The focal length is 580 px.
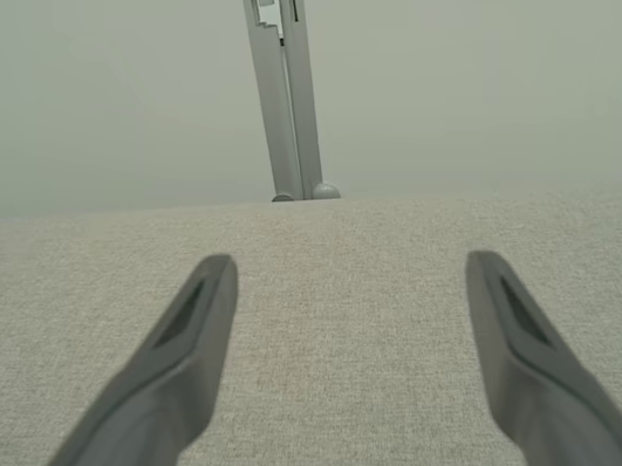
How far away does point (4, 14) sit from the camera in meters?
0.74

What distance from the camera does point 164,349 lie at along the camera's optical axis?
0.09m

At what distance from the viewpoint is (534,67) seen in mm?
708

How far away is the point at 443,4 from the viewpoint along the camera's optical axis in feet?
2.25

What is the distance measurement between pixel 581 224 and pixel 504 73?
14.20 inches

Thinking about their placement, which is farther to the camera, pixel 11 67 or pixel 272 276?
pixel 11 67

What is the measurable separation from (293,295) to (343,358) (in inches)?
2.64

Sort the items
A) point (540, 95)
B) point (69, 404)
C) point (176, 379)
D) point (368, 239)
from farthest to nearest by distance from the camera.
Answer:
point (540, 95), point (368, 239), point (69, 404), point (176, 379)

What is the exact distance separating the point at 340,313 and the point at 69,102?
60.7 centimetres

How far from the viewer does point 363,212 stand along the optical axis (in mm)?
468

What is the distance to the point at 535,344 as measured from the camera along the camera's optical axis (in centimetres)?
8.5

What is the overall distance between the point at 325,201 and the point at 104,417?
1.399ft

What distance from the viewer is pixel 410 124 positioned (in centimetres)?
76.4

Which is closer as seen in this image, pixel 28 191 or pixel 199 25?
pixel 199 25

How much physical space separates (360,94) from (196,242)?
0.39 metres

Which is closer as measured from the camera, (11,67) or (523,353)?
(523,353)

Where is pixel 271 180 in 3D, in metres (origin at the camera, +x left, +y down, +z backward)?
(0.054, -0.073, -0.818)

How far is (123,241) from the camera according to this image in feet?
1.51

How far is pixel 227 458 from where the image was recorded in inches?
10.47

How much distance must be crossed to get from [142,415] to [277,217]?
402mm

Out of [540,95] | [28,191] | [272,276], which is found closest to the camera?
[272,276]

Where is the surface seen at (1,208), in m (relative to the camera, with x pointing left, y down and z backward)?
(0.465, -0.036, -0.886)

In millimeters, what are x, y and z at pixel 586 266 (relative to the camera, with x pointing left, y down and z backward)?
(-177, 22, -365)
